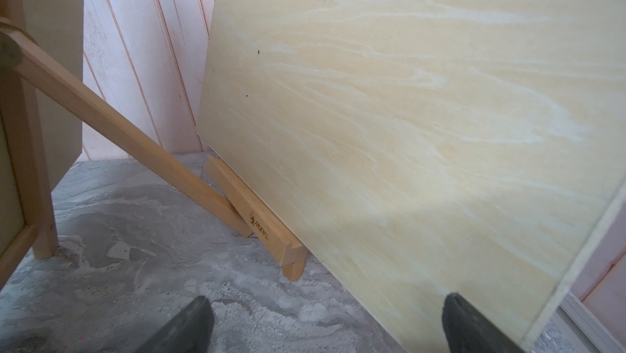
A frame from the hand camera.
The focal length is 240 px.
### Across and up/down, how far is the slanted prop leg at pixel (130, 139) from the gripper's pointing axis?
left by 16.3 cm and up by 2.3 cm

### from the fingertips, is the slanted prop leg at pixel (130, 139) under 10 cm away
no

